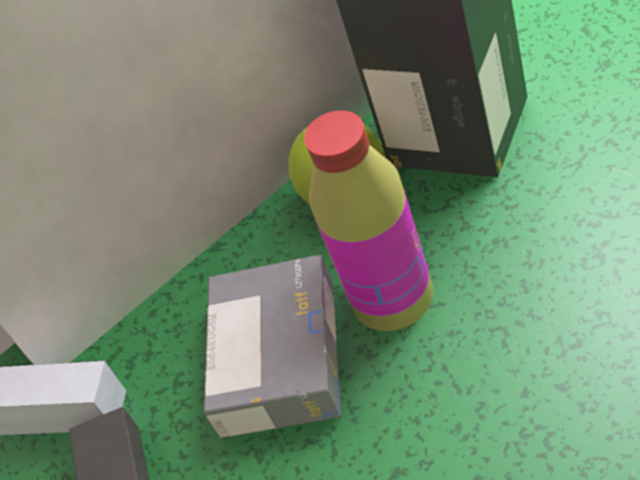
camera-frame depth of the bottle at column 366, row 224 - 22.0 inches
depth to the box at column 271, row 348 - 23.8 inches
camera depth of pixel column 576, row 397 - 22.5 inches
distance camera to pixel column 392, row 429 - 23.1 inches
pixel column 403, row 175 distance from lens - 27.6 inches
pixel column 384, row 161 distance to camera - 22.1 inches
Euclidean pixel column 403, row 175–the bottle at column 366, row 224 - 5.9 inches
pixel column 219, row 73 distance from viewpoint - 25.3 inches
